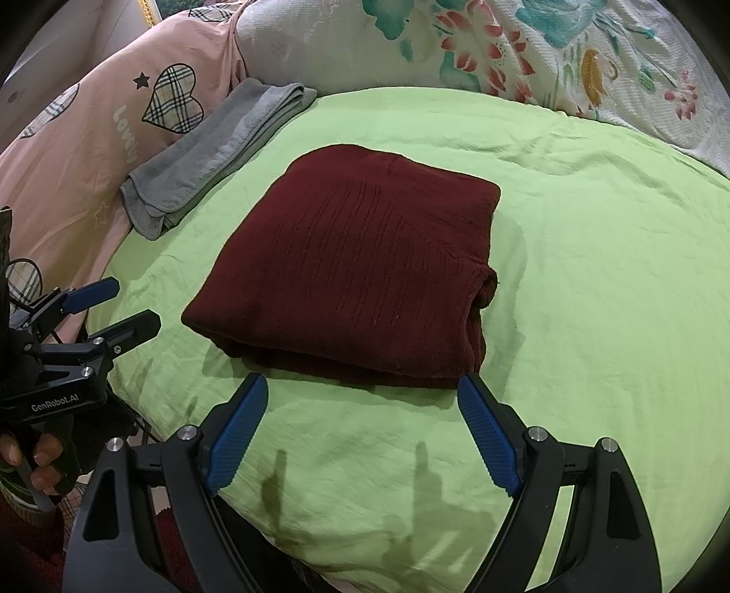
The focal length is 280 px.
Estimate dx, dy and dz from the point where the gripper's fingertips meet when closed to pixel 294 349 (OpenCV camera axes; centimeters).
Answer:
(-4.7, -0.3, 5.8)

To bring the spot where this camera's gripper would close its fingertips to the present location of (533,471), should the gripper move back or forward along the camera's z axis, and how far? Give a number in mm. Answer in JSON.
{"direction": "back", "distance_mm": 73}

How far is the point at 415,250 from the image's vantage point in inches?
7.71

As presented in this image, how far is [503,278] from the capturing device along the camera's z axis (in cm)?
23.3

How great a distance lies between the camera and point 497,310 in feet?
0.71

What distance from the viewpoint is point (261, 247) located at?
0.20m

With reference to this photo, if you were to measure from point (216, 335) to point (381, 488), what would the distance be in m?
0.17

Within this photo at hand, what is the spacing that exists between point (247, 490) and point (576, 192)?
47.2cm

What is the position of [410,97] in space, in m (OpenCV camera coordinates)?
(0.094, -0.395, 0.440)

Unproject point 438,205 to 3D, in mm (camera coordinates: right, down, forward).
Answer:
(64, -80, 225)

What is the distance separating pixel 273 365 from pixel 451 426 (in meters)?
0.15

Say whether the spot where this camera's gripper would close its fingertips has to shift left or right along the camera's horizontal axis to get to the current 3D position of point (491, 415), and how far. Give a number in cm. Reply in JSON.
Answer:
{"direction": "right", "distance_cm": 4.4}

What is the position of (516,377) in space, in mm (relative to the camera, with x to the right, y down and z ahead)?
(111, 55, 176)

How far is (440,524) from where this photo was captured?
0.13 metres

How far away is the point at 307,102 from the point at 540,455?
71.9 cm

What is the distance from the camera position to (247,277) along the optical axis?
7.62 inches

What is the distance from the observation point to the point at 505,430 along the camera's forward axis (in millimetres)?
75

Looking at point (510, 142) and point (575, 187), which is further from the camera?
point (510, 142)

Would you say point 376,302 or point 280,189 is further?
point 280,189

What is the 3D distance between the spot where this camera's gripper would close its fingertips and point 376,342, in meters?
0.05

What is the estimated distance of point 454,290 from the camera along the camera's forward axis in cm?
17.3

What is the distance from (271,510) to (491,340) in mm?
215

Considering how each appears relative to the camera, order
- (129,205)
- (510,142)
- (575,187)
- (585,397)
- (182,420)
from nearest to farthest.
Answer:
(585,397)
(182,420)
(575,187)
(510,142)
(129,205)

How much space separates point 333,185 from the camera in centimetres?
24.4

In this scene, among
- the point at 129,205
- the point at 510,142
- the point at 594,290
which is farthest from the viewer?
the point at 129,205

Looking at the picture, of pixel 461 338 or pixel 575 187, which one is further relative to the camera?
pixel 575 187

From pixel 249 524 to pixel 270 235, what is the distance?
238mm
